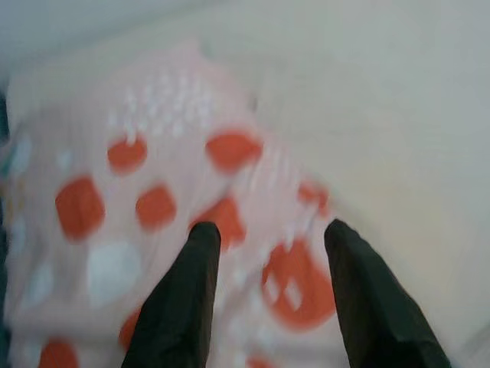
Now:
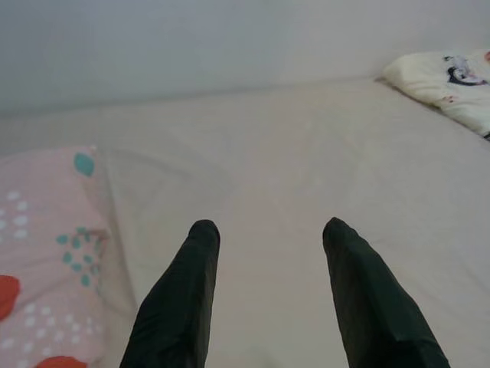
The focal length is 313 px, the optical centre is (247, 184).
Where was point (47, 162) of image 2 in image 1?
[182, 52]
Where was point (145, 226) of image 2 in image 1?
[268, 108]
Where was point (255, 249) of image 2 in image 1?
[377, 104]
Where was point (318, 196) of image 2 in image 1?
[410, 52]
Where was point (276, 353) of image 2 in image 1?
[437, 172]
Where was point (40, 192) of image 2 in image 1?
[198, 75]
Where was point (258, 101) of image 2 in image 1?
out of view
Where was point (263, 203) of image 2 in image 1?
[363, 68]
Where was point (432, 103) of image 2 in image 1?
out of view
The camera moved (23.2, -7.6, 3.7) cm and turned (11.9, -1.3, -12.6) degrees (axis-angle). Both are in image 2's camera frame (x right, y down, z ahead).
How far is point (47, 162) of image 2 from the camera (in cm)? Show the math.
Match in image 1: (182, 52)
Lens distortion: small
With the camera's turn undone = (182, 52) rotated by (-11.9, 1.3, 12.6) degrees = (215, 114)
Disparity in x = 215 − 47 = 168 px
Pixels from centre = 215 − 247 = -32 px
Depth = (focal length × move right − pixels from centre × move ahead) ÷ disparity = (313 × 23.2 − (-32) × 3.7) ÷ 168 = (7261.6 − (-118.4)) ÷ 168 = 7380 ÷ 168 = 43.9 cm
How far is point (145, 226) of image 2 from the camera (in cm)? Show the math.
Match in image 1: (268, 108)
Lens distortion: small
With the camera's turn undone = (268, 108) rotated by (-11.9, 1.3, 12.6) degrees = (283, 181)
Disparity in x = 283 − 145 = 138 px
Pixels from centre = 283 − 247 = 36 px
Depth = (focal length × move right − pixels from centre × move ahead) ÷ disparity = (313 × 23.2 − 36 × 3.7) ÷ 138 = (7261.6 − 133.2) ÷ 138 = 7128.4 ÷ 138 = 51.7 cm
